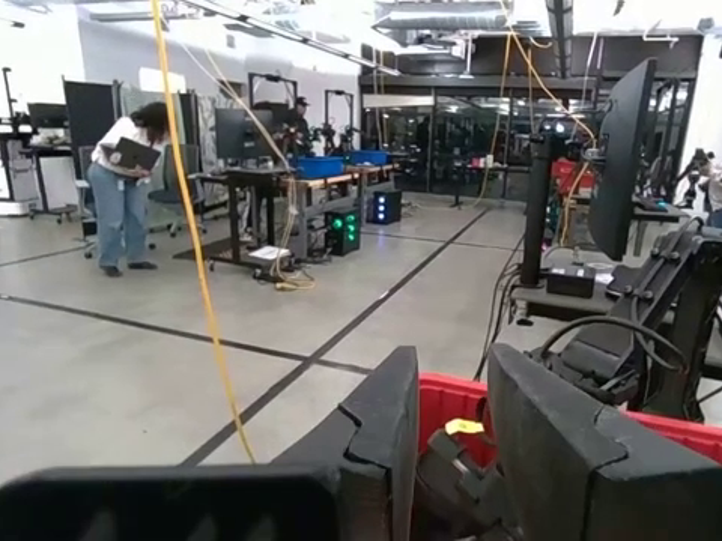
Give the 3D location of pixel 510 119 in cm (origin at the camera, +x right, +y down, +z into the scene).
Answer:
(190.1, -191.7, 602.6)

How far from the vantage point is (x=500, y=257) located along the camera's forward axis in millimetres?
5352

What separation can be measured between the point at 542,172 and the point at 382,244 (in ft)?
15.23

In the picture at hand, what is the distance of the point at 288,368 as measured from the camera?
2.96m

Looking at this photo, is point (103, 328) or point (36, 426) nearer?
point (36, 426)

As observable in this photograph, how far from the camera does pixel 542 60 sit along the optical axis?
5.66 meters

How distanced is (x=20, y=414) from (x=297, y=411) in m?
1.29

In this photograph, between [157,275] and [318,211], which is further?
[318,211]

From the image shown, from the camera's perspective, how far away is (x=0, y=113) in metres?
6.01

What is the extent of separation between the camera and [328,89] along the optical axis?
6.31 meters

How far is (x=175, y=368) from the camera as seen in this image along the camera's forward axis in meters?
2.90

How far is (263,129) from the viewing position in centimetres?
444.7

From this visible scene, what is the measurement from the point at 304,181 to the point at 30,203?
3.81 meters

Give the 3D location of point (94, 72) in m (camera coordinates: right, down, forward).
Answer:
(-3.186, -2.377, 6.153)

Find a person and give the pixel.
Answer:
(124, 178)

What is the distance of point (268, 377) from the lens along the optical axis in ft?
9.39

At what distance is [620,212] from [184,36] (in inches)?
248.32

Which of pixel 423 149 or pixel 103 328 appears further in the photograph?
pixel 423 149
